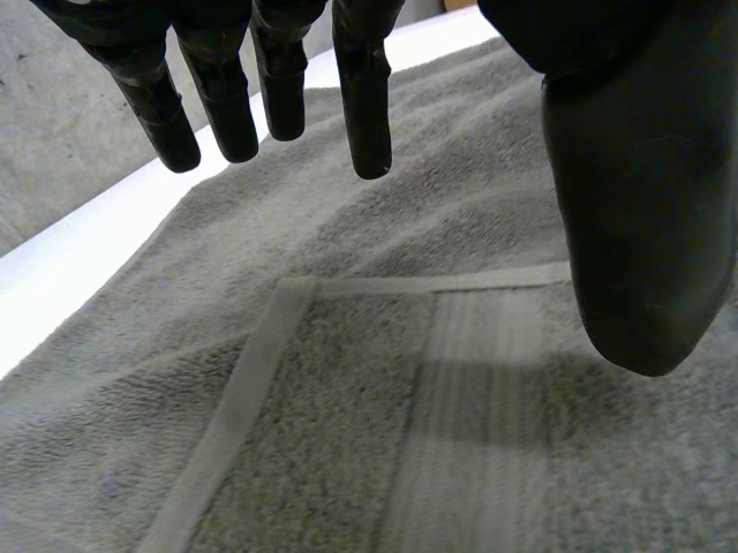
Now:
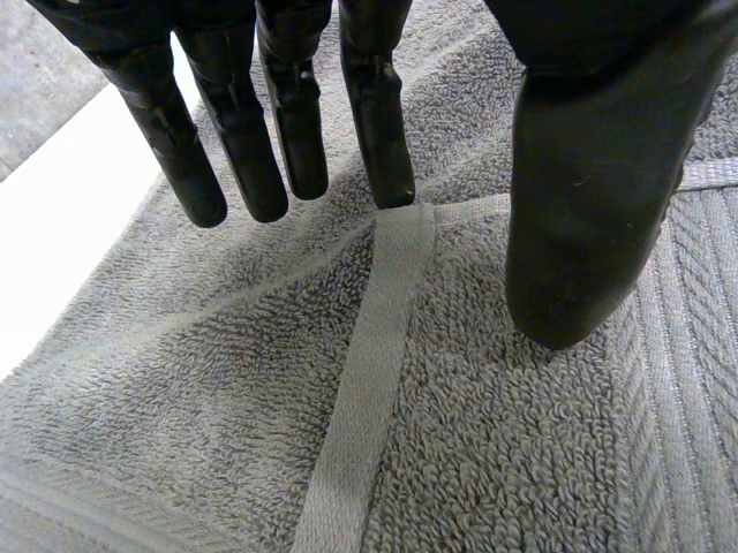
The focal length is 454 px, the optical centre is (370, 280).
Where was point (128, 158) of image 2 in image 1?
[125, 239]
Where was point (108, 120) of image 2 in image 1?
[119, 206]
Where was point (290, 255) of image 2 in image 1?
[213, 328]
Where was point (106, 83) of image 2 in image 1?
[127, 175]
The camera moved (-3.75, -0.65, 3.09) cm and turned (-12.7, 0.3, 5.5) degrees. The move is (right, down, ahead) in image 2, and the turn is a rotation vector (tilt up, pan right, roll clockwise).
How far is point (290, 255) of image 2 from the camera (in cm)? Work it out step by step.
In image 1: (213, 328)
Lens distortion: small
Corrected for the turn = (213, 328) rotated by (12.7, -0.3, -5.5) degrees = (211, 242)
Disparity in x = 211 − 290 = -79 px
Pixels from centre = 211 − 370 = -159 px
Depth = (focal length × move right − pixels from centre × move ahead) ÷ disparity = (454 × (-3.75) − (-159) × 3.09) ÷ (-79) = (-1702.5 − (-491.31)) ÷ (-79) = -1211.19 ÷ (-79) = 15.3 cm
